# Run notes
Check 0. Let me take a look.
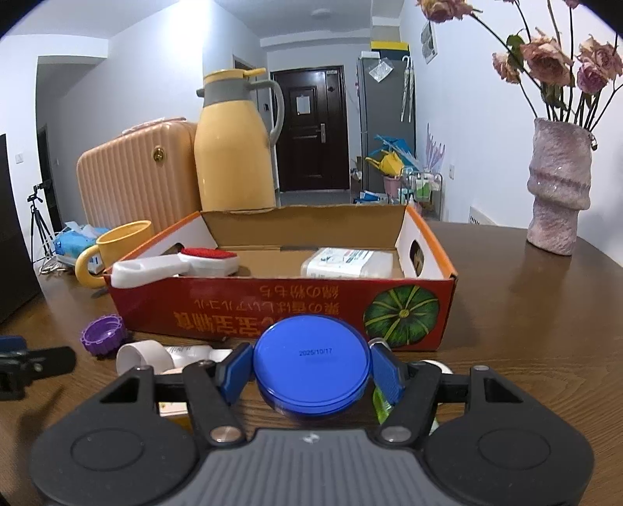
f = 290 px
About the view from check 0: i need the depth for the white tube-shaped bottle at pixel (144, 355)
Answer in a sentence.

The camera's distance to the white tube-shaped bottle at pixel (144, 355) comes out to 6.9 in.

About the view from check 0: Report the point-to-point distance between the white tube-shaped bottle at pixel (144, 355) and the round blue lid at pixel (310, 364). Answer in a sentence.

The white tube-shaped bottle at pixel (144, 355) and the round blue lid at pixel (310, 364) sit about 4.9 in from each other.

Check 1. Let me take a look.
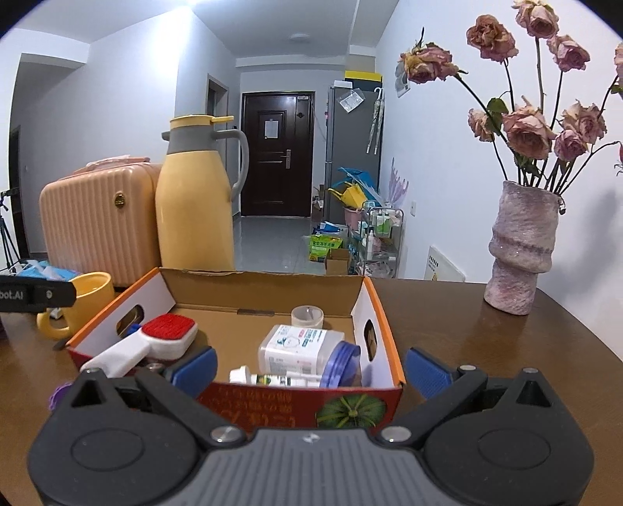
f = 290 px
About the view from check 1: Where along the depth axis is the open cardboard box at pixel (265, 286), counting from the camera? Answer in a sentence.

The scene depth at the open cardboard box at pixel (265, 286) is 16.8 in.

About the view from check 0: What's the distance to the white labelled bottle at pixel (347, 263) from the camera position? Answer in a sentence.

The camera sees the white labelled bottle at pixel (347, 263) at a depth of 11.2 in.

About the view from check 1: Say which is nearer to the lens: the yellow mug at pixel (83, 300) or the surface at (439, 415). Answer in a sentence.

Comparing the yellow mug at pixel (83, 300) with the surface at (439, 415), the nearer to the camera is the surface at (439, 415).

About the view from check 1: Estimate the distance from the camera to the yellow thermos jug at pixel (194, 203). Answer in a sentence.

The yellow thermos jug at pixel (194, 203) is at a depth of 16.9 in.

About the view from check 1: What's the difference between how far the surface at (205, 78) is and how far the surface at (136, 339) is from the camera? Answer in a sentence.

The surface at (205, 78) sits deeper in the scene than the surface at (136, 339), by 95.3 in.

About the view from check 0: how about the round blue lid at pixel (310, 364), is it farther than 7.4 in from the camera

no

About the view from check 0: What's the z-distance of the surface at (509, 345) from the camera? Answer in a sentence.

Judging by eye, the surface at (509, 345) is 8.7 in from the camera.

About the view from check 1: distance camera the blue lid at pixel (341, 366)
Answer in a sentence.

The depth of the blue lid at pixel (341, 366) is 9.7 in.

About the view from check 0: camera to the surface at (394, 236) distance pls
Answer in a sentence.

Along the camera's viewing axis, the surface at (394, 236) is 16.2 in out.

